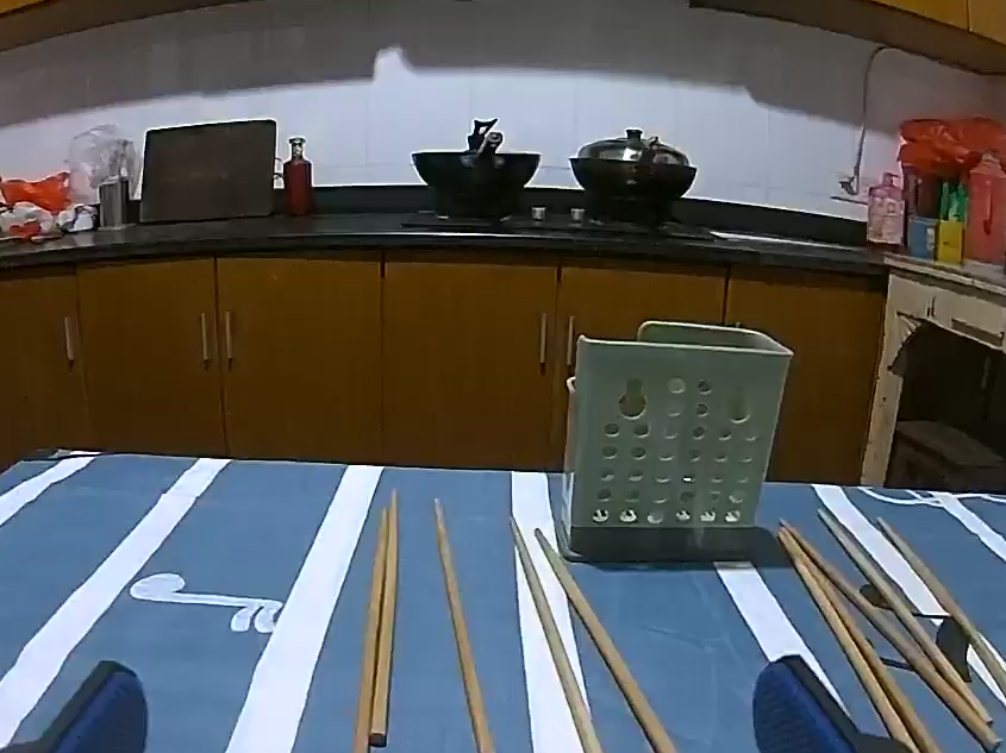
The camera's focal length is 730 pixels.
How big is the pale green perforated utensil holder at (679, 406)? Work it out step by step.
Actual size ≈ 15.6 cm
Edges: (665, 560), (684, 323)
Size in pixels = √((684 - 665)² + (560 - 323)²) = 238 px
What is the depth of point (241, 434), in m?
1.663
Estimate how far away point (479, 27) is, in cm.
180.4
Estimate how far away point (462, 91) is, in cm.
187.1
